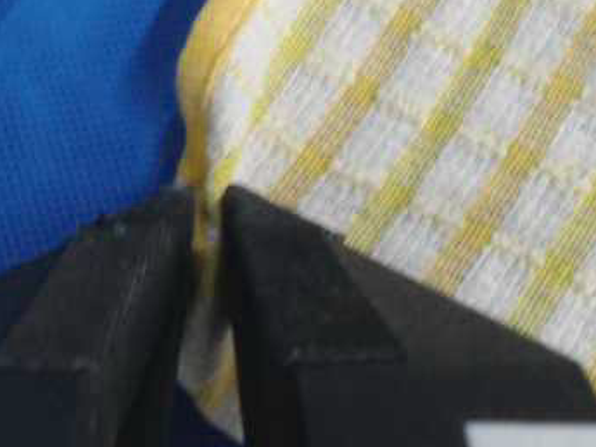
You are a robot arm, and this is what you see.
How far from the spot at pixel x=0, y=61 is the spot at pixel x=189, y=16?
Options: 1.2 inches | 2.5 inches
1.2 inches
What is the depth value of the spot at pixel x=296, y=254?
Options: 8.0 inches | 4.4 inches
4.4 inches
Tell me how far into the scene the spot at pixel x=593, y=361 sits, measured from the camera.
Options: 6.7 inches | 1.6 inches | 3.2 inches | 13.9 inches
6.7 inches
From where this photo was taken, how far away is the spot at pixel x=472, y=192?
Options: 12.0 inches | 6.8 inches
6.8 inches
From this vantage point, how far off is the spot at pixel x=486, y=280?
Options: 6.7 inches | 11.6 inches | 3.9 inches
6.7 inches
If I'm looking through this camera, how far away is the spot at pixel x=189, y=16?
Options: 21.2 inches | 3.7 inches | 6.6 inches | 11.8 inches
6.6 inches
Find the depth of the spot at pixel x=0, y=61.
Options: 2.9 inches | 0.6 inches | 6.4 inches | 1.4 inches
6.4 inches
